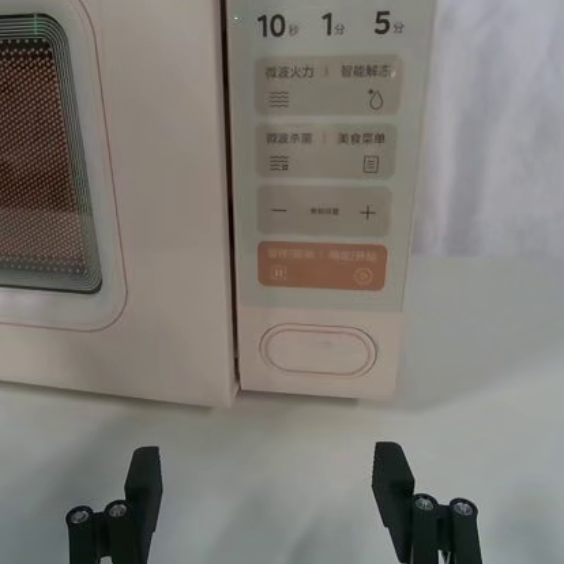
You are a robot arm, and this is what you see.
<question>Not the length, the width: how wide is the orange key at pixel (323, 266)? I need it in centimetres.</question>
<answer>roughly 2.2 cm</answer>
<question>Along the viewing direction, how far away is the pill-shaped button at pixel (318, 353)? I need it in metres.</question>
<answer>roughly 0.269 m</answer>
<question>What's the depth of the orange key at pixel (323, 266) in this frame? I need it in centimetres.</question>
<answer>roughly 24.8 cm</answer>
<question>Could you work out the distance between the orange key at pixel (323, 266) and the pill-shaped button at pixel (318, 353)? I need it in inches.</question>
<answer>roughly 1.9 in</answer>
